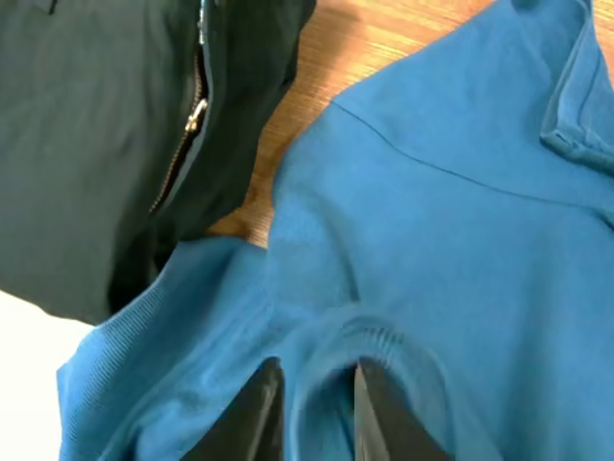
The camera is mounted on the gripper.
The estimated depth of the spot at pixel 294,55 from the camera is 27 centimetres.
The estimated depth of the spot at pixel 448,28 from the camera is 31 centimetres.
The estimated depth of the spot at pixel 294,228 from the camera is 26 centimetres.
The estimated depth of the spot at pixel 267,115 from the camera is 27 centimetres.
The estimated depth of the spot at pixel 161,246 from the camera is 21 centimetres.
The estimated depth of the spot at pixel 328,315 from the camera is 23 centimetres.
